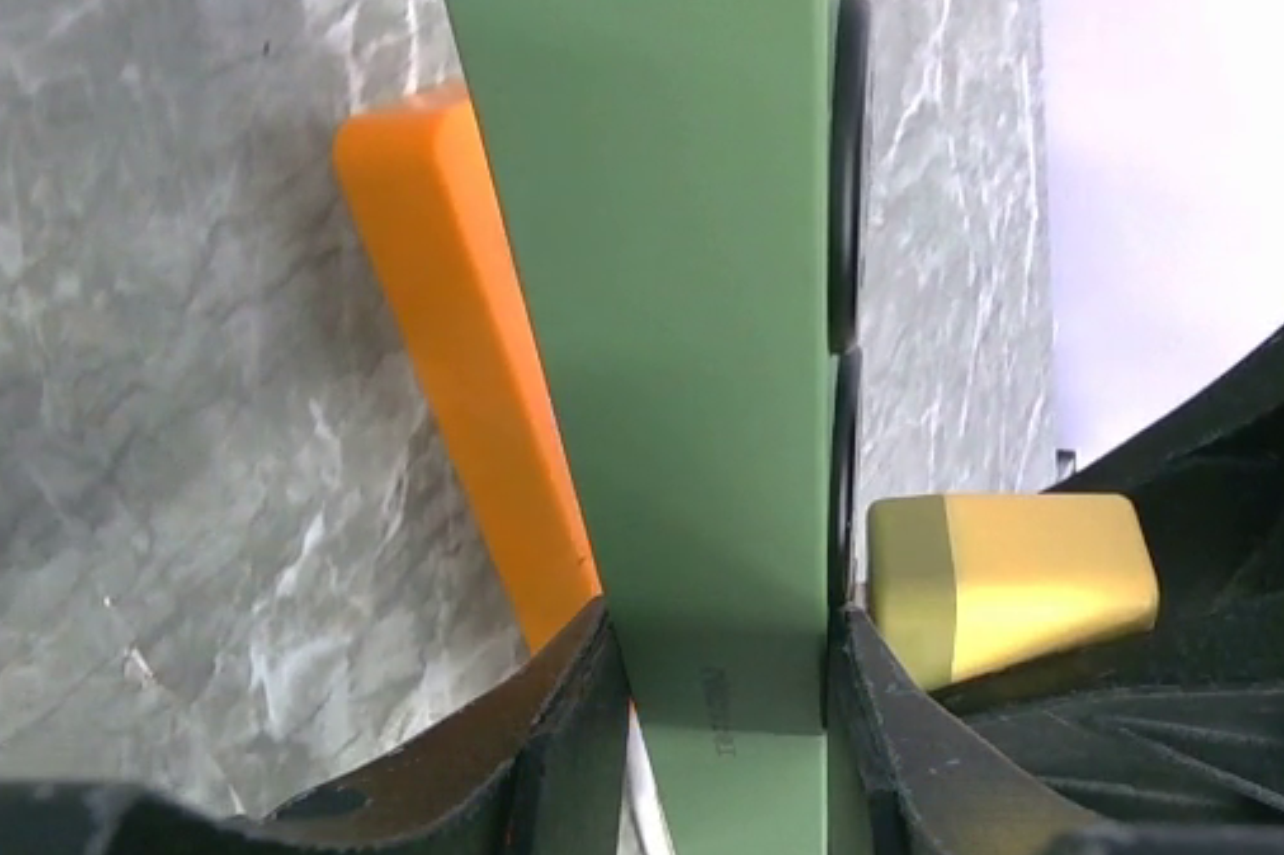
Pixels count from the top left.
Operator: Does the width of the yellow plug fall short of 7 cm?
Robot: yes
Operator: Image-space vertical direction of the yellow plug relative to the orange strip at (409, 158): up or down?
Robot: down
Operator: If you start at the green power strip at (640, 31) and move toward the yellow plug in the picture, do you go down or up?
Robot: down
Operator: If a person carried the yellow plug to the green power strip at (640, 31), would they be moving it farther from the camera or closer to the camera?
Robot: closer
